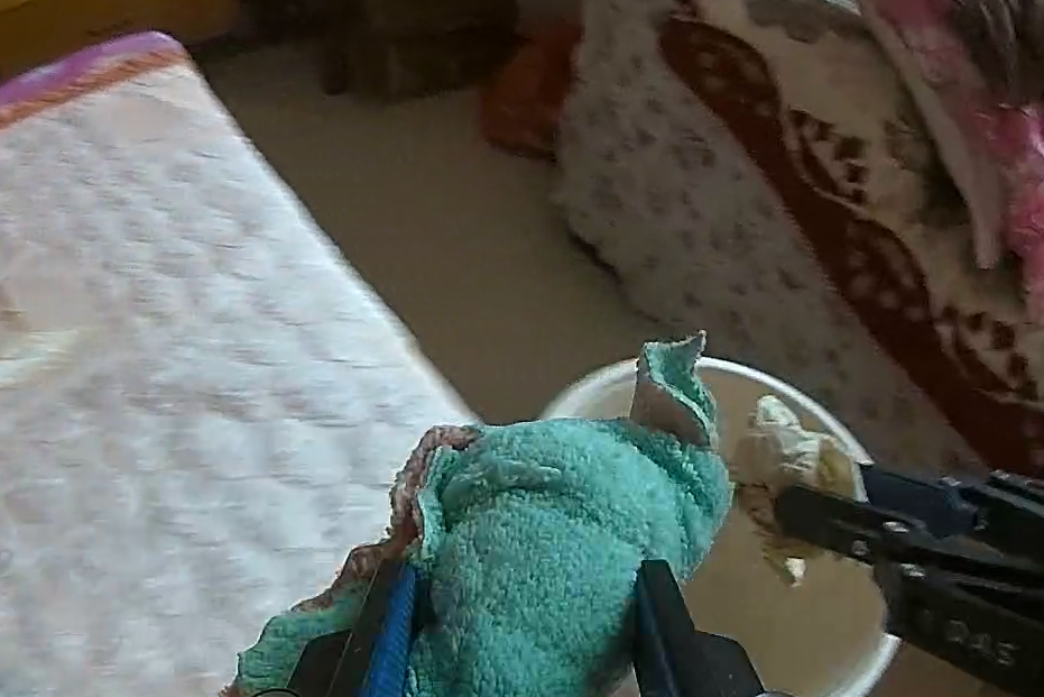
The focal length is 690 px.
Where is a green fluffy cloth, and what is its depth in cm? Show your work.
Position in the image: (541, 521)
Edges: (411, 543), (618, 680)
Apparent size = √((618 − 411)² + (680 − 543)²) = 248 px
Physical size ≈ 4.2 cm
Distance from the camera = focal length × physical size ÷ apparent size = 690 × 4.2 ÷ 248 = 11.7 cm
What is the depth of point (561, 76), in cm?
116.6
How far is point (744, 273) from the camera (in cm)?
77.5
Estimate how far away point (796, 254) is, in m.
0.685
